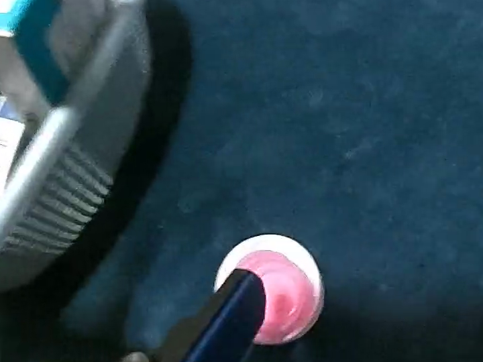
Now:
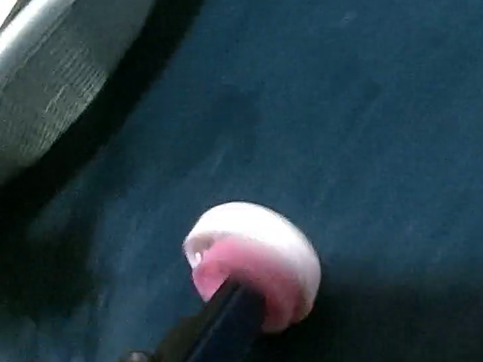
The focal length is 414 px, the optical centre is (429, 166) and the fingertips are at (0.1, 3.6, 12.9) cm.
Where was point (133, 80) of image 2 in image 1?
[139, 173]
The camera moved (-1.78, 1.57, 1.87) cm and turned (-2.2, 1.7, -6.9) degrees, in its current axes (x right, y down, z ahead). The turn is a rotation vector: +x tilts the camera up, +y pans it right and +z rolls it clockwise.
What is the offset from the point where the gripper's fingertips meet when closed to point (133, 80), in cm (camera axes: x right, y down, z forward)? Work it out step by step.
Match in image 1: (139, 173)
Lens distortion: too large to triangulate
Depth by eye ≈ 14.1 cm
Right of the camera ≈ -12.7 cm
Down from the camera ≈ -3.7 cm
Offset = (right, down, depth) − fingertips = (-12.7, -3.7, 14.1) − (0.1, 3.6, 12.9) = (-12.8, -7.3, 1.2) cm
Is that point where the fingertips would close? no
